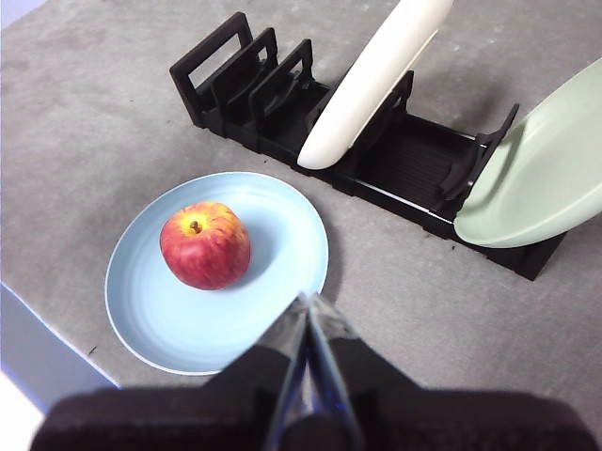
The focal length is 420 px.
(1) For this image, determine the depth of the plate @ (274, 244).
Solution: 0.400 m.
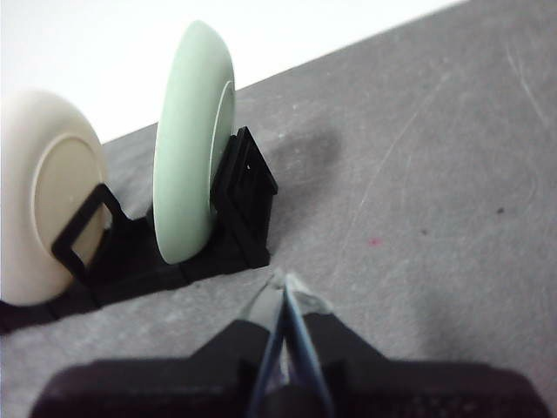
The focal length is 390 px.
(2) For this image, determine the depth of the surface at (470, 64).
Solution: 0.462 m.
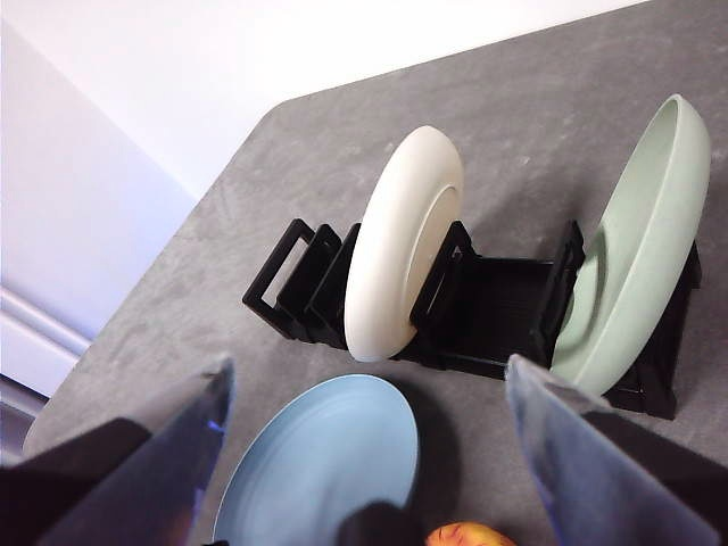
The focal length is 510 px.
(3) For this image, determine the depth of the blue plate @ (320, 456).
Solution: 0.466 m.
